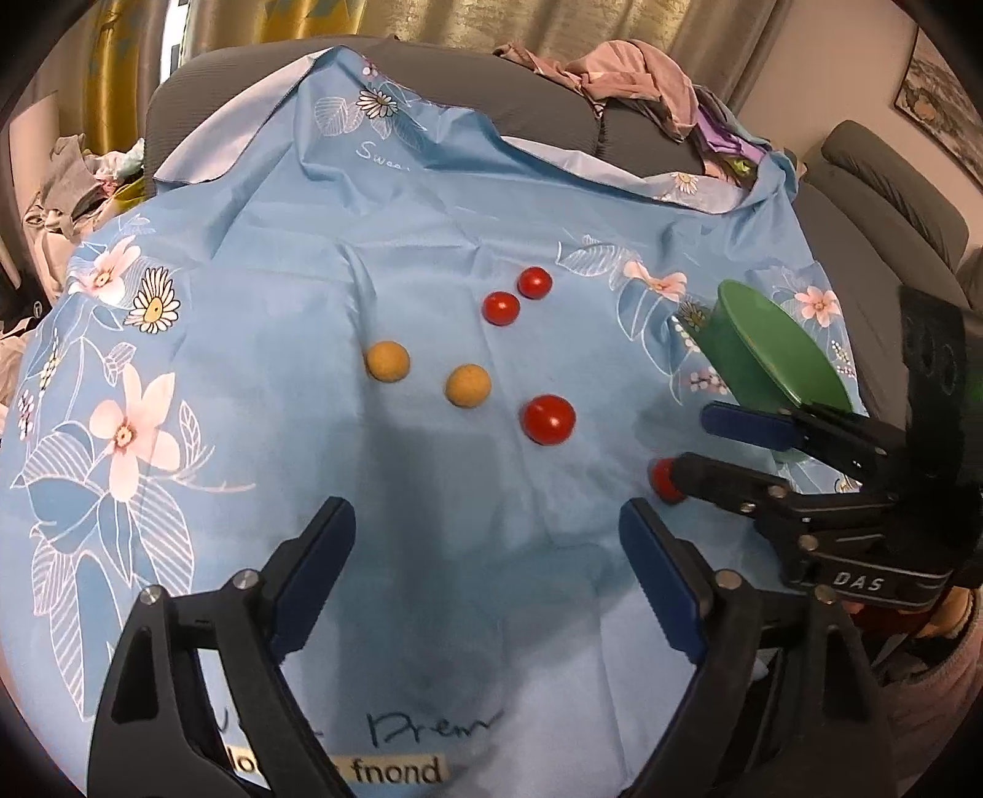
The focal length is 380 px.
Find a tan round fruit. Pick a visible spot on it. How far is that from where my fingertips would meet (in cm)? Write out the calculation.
Where the fingertips would meet: pixel (492, 499), depth ≈ 13.1 cm
Tan round fruit: pixel (469, 383), depth ≈ 22.4 cm
Ahead = object depth - fingertip depth = 22.4 - 13.1 = 9.3 cm
Right of the fingertips ≈ -1.4 cm
Down from the fingertips ≈ -4.5 cm
Distance = √(ahead² + right² + down²) = √(9.3² + (-1.4)² + (-4.5)²) = 10.4 cm
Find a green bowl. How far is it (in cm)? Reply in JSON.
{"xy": [773, 344], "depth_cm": 36.2}
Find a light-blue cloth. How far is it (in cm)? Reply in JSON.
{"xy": [489, 633], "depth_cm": 13.0}
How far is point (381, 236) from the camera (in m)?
0.279
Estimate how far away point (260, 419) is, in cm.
18.4
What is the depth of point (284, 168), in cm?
34.0
